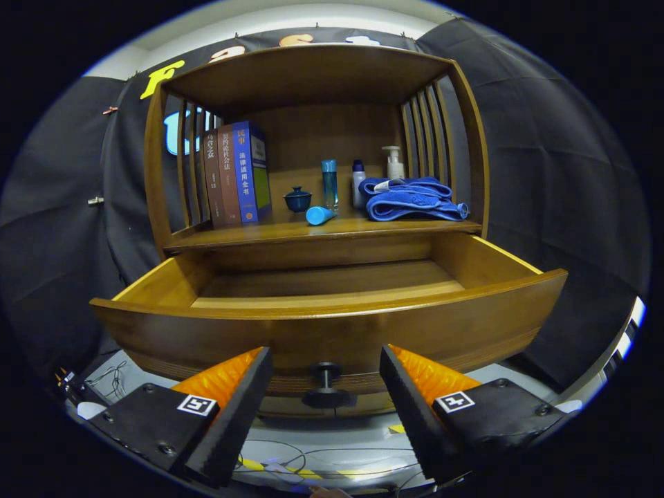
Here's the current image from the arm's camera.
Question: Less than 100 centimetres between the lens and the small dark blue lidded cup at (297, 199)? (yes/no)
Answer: yes

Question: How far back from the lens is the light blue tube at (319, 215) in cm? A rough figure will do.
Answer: 37 centimetres

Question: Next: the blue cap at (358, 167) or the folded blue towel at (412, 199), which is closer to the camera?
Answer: the folded blue towel

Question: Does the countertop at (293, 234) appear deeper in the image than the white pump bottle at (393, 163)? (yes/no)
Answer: no

